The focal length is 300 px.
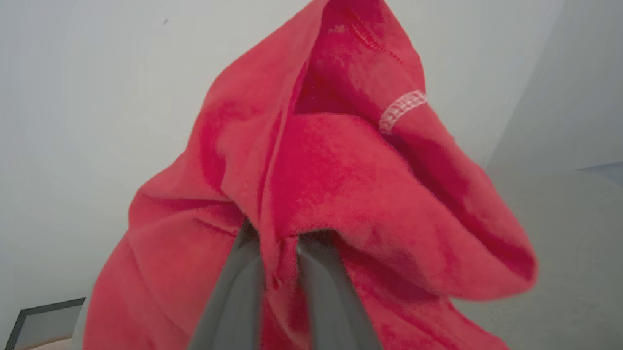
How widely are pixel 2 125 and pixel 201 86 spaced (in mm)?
313

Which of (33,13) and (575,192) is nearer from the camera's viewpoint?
(33,13)

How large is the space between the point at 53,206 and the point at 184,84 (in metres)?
0.337

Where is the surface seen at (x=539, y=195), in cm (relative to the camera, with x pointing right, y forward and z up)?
(44.2, 61.5, -3.9)

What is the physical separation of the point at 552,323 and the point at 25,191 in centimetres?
84.0

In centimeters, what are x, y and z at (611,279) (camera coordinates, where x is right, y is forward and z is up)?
(45.1, 47.7, -15.9)

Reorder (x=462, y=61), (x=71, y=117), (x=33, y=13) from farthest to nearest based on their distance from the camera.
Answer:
(x=462, y=61) > (x=71, y=117) > (x=33, y=13)

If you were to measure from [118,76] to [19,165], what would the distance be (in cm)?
24.8

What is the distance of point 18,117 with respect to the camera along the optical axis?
405 mm

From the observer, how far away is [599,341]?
415 millimetres

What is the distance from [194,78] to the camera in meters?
0.442

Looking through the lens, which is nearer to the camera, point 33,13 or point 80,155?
point 33,13

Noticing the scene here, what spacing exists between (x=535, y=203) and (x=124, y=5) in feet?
2.483

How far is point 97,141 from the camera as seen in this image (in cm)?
46.7

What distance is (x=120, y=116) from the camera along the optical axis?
450 millimetres

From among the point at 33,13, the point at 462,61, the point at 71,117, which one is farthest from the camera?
the point at 462,61

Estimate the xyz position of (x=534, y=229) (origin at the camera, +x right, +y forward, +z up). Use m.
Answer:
(0.381, 0.546, -0.093)

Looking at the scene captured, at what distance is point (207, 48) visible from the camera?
0.417 metres

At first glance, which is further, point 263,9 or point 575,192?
point 575,192

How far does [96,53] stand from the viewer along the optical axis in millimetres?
378

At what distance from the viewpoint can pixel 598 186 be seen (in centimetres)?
64.4

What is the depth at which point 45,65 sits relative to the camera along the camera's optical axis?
0.369 m
